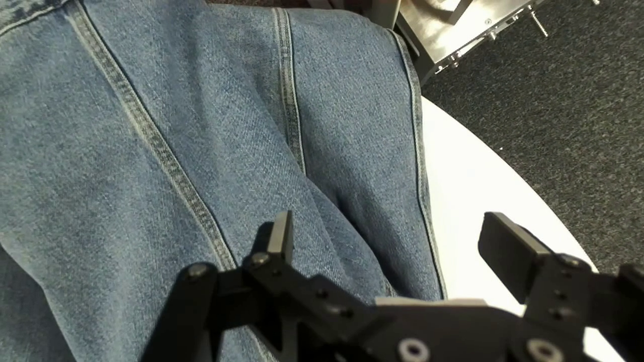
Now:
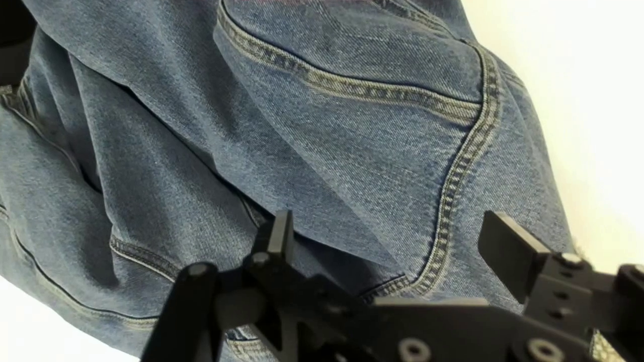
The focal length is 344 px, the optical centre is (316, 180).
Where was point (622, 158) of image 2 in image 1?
hidden
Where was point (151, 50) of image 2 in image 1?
out of view
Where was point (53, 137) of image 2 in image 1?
out of view
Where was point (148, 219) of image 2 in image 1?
out of view
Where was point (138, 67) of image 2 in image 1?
out of view
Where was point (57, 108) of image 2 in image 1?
out of view
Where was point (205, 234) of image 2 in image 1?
out of view
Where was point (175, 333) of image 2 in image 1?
on the gripper
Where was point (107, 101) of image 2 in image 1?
out of view
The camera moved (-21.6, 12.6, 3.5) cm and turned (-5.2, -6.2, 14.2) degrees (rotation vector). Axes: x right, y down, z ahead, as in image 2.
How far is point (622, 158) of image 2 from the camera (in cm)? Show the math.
In image 1: hidden, so can't triangulate
Depth by eye ≈ 31.3 cm
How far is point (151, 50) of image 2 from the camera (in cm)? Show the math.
In image 1: out of view, so can't triangulate
Depth by eye ≈ 28.2 cm
